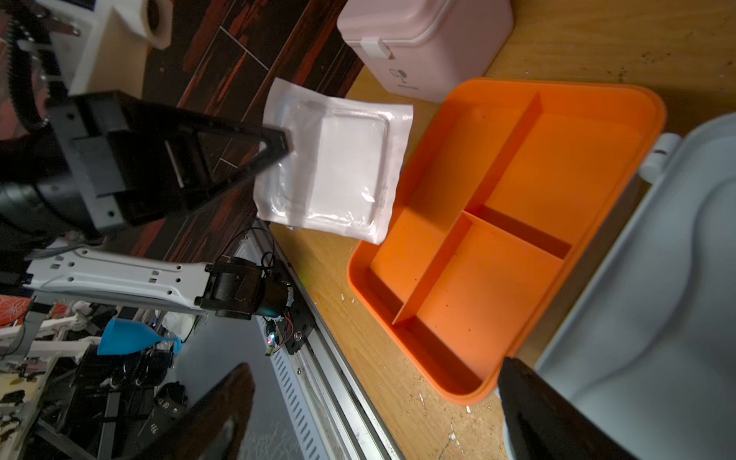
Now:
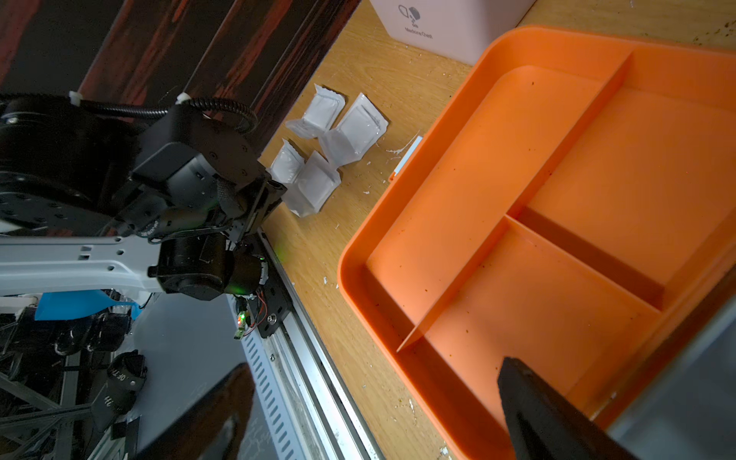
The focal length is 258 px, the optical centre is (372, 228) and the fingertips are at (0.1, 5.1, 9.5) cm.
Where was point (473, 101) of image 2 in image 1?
[440, 133]
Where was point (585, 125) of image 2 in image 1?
[516, 142]
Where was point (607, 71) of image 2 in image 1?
[529, 104]
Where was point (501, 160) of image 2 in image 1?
[464, 174]
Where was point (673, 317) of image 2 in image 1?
[569, 263]
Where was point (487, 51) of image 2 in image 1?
[445, 98]
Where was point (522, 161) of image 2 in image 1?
[477, 172]
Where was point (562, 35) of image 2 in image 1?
[496, 83]
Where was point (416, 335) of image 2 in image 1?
[407, 311]
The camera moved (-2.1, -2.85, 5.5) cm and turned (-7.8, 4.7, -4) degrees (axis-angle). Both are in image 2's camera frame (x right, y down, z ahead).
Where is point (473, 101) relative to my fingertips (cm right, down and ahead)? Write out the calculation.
In image 1: (440, 133)
Lens distortion: small
With the camera's turn undone = (440, 133) rotated by (7.8, -4.7, 4) degrees = (429, 98)
Shift in x = 429 − 473 = -44 px
Pixels from centre = 429 − 372 = 57 px
Depth = (focal length × move right − pixels from centre × move ahead) ÷ shift = (258 × (-2.1) − 57 × 5.5) ÷ (-44) = (-541.8 − 313.5) ÷ (-44) = -855.3 ÷ (-44) = 19.4 cm
Right of the camera ≈ 7.6 cm
Down from the camera ≈ -8.9 cm
From the fingertips = (right, down, depth) − fingertips = (7.6, -8.9, 19.4) − (0.1, 5.1, 9.5) = (7.5, -14.0, 9.9) cm
Would the fingertips close on that exact spot? no
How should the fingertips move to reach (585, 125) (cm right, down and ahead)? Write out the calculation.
In image 1: (516, 142)
Lens distortion: small
With the camera's turn undone = (516, 142) rotated by (7.8, -4.7, 4) degrees = (503, 116)
Shift in x = 503 − 585 = -82 px
Pixels from centre = 503 − 372 = 131 px
Depth = (focal length × move right − pixels from centre × move ahead) ÷ shift = (258 × (-2.1) − 131 × 5.5) ÷ (-82) = (-541.8 − 720.5) ÷ (-82) = -1262.3 ÷ (-82) = 15.4 cm
Right of the camera ≈ 12.7 cm
Down from the camera ≈ -5.7 cm
From the fingertips = (right, down, depth) − fingertips = (12.7, -5.7, 15.4) − (0.1, 5.1, 9.5) = (12.6, -10.8, 5.9) cm
Would the fingertips close on that exact spot? no
